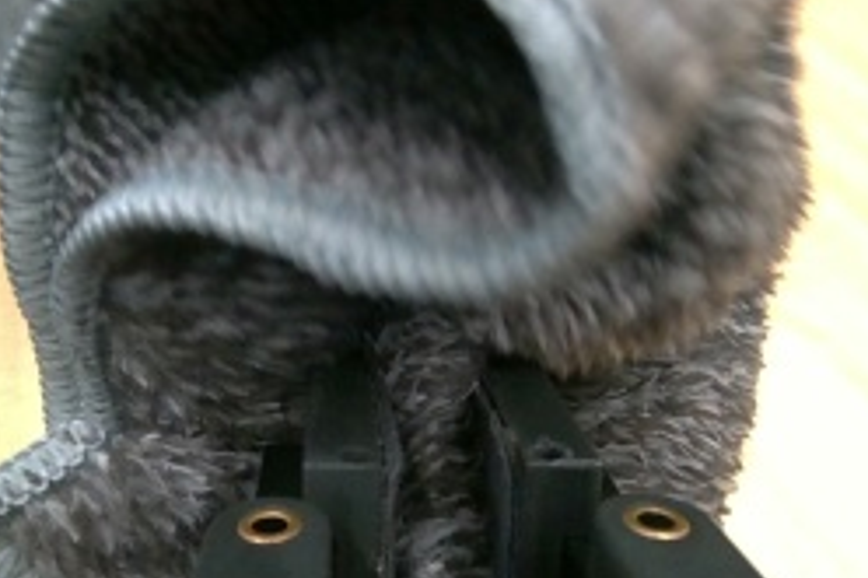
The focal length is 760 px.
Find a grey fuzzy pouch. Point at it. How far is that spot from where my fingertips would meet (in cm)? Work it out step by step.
Where the fingertips would meet: pixel (416, 391), depth: about 11.2 cm
Grey fuzzy pouch: pixel (414, 145), depth: about 7.9 cm
Ahead = object depth - fingertip depth = 7.9 - 11.2 = -3.3 cm
Right of the fingertips: about -0.3 cm
Down from the fingertips: about -2.7 cm
Distance = sqrt(ahead^2 + right^2 + down^2) = sqrt((-3.3)^2 + (-0.3)^2 + (-2.7)^2) = 4.3 cm
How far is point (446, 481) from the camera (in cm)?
9.0
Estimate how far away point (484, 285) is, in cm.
7.8
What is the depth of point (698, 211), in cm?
8.8
